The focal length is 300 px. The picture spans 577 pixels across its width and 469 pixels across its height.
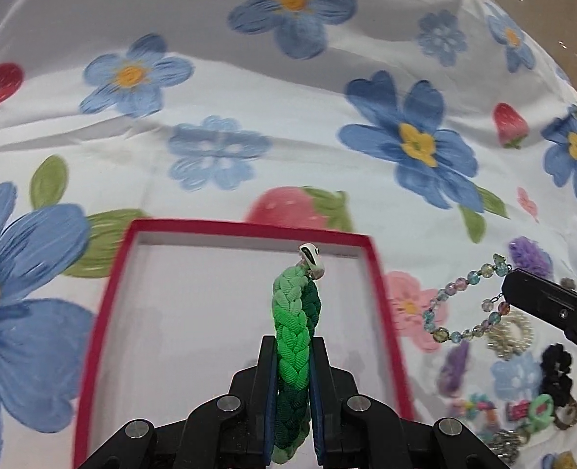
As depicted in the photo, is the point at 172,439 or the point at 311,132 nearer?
the point at 172,439

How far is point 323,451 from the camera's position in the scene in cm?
6.1

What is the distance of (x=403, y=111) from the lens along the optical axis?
0.444m

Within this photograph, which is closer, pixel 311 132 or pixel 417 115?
pixel 311 132

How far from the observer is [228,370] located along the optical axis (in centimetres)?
18.7

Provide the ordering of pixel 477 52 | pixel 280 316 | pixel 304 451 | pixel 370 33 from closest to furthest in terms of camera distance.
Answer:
pixel 280 316, pixel 304 451, pixel 370 33, pixel 477 52

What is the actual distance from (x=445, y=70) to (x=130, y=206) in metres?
0.525

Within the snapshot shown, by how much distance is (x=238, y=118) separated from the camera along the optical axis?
1.119ft

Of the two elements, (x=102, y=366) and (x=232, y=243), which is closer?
(x=102, y=366)

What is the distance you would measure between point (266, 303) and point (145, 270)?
0.332 ft

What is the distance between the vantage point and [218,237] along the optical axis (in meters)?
0.252

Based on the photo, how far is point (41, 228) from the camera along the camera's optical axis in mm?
206

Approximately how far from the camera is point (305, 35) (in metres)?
0.342

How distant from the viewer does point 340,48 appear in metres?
0.366

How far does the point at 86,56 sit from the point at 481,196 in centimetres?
63.1

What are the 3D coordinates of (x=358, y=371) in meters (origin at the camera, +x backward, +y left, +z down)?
(-0.203, -0.052, 0.100)

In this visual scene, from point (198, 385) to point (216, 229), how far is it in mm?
127

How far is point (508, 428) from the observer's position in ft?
0.592

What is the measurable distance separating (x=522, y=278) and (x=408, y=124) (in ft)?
1.236

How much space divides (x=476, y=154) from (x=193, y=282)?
54.2 centimetres

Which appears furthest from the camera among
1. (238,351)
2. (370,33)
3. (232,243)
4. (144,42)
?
(370,33)

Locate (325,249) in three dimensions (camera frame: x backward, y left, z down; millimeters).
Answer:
(-270, -34, 13)

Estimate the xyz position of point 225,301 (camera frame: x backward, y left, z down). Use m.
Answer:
(-0.222, 0.048, 0.050)
